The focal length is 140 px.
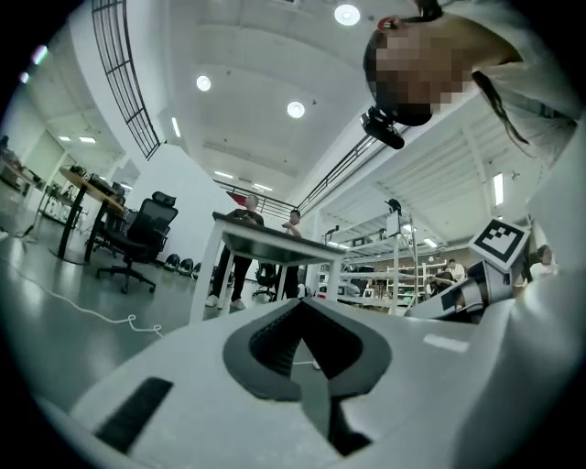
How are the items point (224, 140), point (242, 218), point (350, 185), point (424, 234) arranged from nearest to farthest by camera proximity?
point (242, 218)
point (350, 185)
point (424, 234)
point (224, 140)

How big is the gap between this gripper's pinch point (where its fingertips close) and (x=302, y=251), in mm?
650

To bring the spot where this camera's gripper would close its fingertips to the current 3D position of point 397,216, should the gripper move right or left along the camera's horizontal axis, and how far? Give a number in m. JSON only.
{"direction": "right", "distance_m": 1.205}

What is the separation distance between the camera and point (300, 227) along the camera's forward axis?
495.5cm

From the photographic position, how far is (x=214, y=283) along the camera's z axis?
4.918 feet

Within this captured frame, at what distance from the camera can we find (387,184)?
2500 mm

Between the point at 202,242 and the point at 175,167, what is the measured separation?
2.51 meters

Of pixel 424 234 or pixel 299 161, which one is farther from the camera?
pixel 299 161

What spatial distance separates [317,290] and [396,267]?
178.8 centimetres

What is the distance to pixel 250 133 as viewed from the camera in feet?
16.54

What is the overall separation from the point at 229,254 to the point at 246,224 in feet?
3.66

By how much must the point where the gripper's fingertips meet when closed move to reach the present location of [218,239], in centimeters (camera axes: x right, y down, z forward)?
(-38.4, -1.7, 50.0)

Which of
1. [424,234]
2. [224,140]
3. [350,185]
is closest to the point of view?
[350,185]

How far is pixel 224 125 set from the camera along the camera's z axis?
15.282 ft

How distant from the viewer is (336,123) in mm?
4117

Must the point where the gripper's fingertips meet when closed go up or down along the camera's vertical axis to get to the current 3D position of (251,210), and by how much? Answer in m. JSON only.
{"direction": "up", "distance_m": 0.369}

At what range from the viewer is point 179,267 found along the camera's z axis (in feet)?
8.24

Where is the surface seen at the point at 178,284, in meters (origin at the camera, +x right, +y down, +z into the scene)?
(-1.845, 0.816, 1.682)

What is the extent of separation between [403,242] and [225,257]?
7.617 feet

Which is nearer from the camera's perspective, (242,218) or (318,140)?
(242,218)

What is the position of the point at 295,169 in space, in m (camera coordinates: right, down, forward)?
(-0.090, -3.218, 6.703)

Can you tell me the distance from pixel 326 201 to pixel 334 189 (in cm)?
38.4

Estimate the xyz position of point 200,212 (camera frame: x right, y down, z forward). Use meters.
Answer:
(-2.538, -0.526, 3.215)

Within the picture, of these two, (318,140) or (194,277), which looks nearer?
(194,277)

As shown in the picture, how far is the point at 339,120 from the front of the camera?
3.99m

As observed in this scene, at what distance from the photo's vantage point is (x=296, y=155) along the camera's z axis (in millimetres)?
5887

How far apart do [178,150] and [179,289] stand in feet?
14.48
